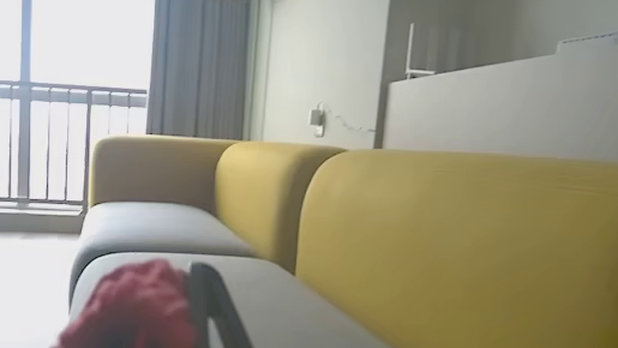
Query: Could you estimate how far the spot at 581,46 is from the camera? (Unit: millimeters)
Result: around 1290 mm
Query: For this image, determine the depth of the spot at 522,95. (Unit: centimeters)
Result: around 143.6 cm
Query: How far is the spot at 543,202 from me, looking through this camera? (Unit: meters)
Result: around 0.871 m
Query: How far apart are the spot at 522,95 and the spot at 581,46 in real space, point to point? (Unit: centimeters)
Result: around 17.3 cm
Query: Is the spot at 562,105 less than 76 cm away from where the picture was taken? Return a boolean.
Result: false
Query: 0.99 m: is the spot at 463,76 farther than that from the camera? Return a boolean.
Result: true
